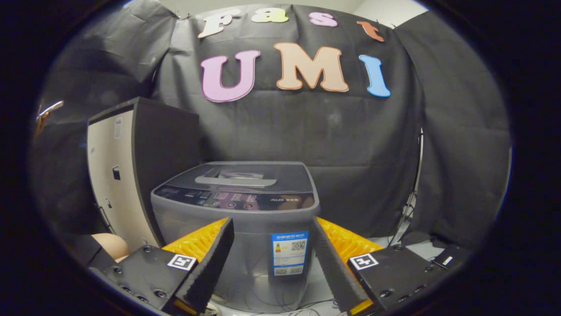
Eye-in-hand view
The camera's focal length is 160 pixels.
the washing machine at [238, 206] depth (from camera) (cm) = 25.1
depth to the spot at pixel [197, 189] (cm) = 31.1
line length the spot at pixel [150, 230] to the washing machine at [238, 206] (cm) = 25.8
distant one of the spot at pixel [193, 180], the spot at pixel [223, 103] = spot at pixel [223, 103]
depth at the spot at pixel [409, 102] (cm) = 64.9
